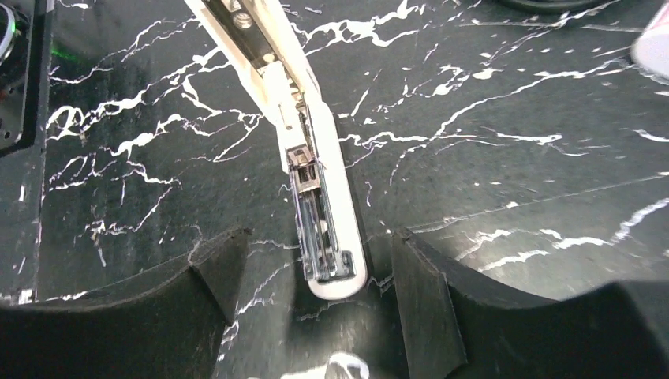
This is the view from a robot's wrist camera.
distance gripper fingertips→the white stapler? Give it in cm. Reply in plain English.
Distance from the claw tips to the white stapler is estimated at 9.0 cm.
